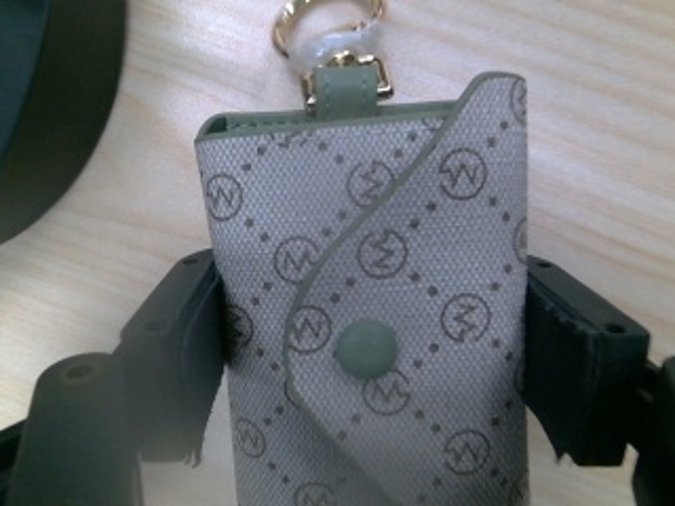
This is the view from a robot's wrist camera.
1. How far back from the lens is pixel [494, 418]? I need it in cm. Return JSON.
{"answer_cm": 8.1}
2. Depth reading at pixel [433, 357]? I need it in cm. Return JSON.
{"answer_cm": 7.9}
3. What's the distance from my viewpoint to pixel [454, 85]? I need it in cm. Return JSON.
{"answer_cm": 11.9}
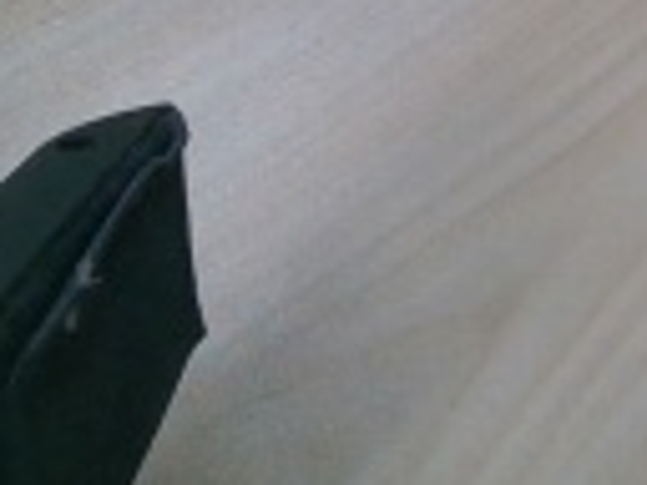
4. How far back from the lens is pixel [548, 133]? I need it in cm. Return JSON.
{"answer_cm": 16.3}
5. Depth reading at pixel [144, 12]? I need it in cm. Return JSON.
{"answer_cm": 15.8}
6. What's the distance from my viewpoint to pixel [123, 431]? I need it in cm. Return JSON.
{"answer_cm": 9.0}
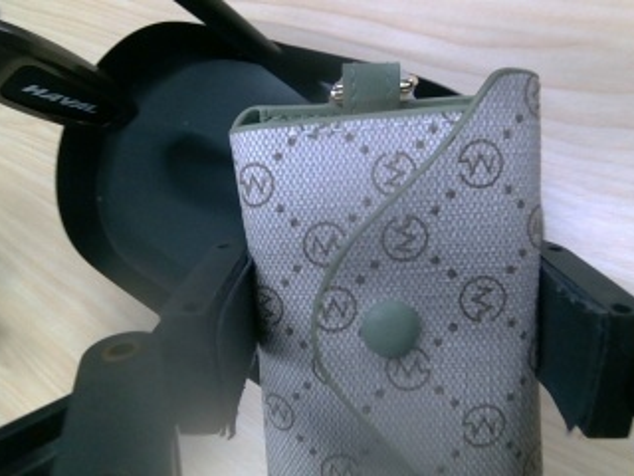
7. How far back from the lens is pixel [464, 417]? I need it in cm. Return JSON.
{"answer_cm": 7.9}
8. Depth reading at pixel [367, 381]? I need it in cm. Return JSON.
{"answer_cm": 8.1}
9. What's the distance from my viewpoint to pixel [246, 306]? I need it in cm. Return JSON.
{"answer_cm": 8.5}
